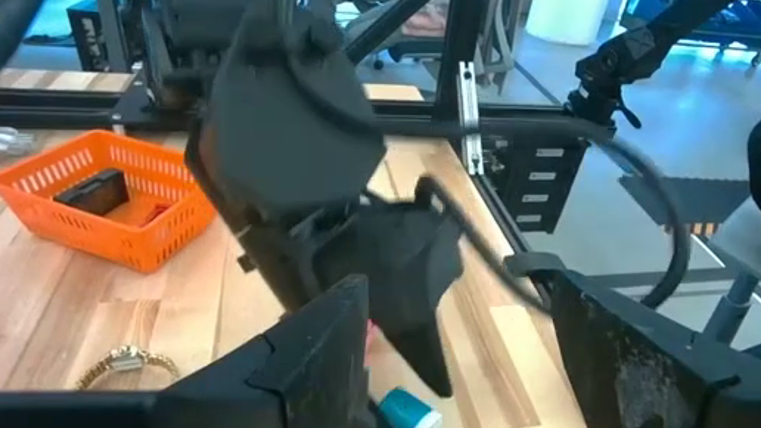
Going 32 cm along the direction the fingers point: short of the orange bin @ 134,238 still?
No.

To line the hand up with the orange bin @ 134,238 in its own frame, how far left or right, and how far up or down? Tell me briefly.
Go 0.231 m to the left and 0.089 m down.

